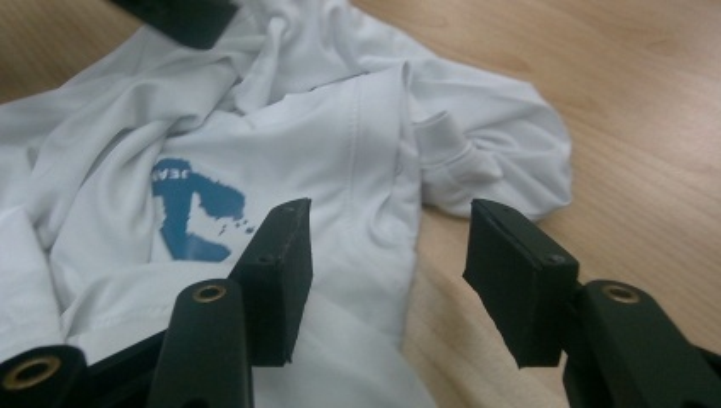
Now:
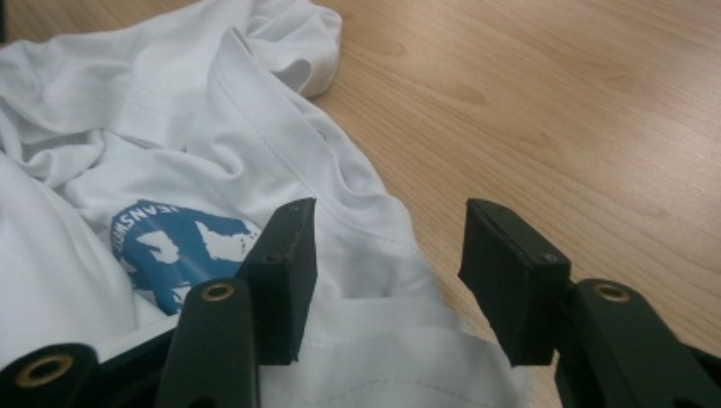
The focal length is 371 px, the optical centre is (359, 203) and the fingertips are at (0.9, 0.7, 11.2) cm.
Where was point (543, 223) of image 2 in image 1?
[594, 181]
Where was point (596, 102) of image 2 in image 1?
[639, 67]
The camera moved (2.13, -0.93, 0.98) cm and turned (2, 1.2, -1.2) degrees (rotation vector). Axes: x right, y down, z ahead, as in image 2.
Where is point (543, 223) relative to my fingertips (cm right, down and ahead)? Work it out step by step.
In image 1: (594, 181)
Lens distortion: small
Without the rotation = (594, 181) rotated by (-2, -1.2, 1.2) degrees = (583, 199)
Parallax in x = 583 - 543 = 40 px
Pixels from centre = 583 - 359 = 224 px
Depth = (focal length × move right - pixels from centre × move ahead) / parallax = (371 × 2.13 - 224 × 0.98) / 40 = (790.23 - 219.52) / 40 = 570.71 / 40 = 14.3 cm
Right of the camera = (x - centre x) × depth / focal length = (543 - 359) × 14.3 / 371 = 7.1 cm
Down from the camera = (y - centre y) × depth / focal length = (223 - 203) × 14.3 / 371 = 0.8 cm
From the fingertips = (right, down, depth) - fingertips = (7.1, 0.8, 14.3) - (0.9, 0.7, 11.2) = (6.2, 0.1, 3.1) cm
Between the fingers? no
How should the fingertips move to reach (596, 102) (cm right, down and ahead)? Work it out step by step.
In image 1: (639, 67)
Lens distortion: small
Without the rotation = (639, 67) rotated by (-2, -1.2, 1.2) degrees = (626, 89)
Parallax in x = 626 - 596 = 30 px
Pixels from centre = 626 - 359 = 267 px
Depth = (focal length × move right - pixels from centre × move ahead) / parallax = (371 × 2.13 - 267 × 0.98) / 30 = (790.23 - 261.66) / 30 = 528.57 / 30 = 17.6 cm
Right of the camera = (x - centre x) × depth / focal length = (596 - 359) × 17.6 / 371 = 11.2 cm
Down from the camera = (y - centre y) × depth / focal length = (102 - 203) × 17.6 / 371 = -4.8 cm
From the fingertips = (right, down, depth) - fingertips = (11.2, -4.8, 17.6) - (0.9, 0.7, 11.2) = (10.3, -5.5, 6.4) cm
Between the fingers? no
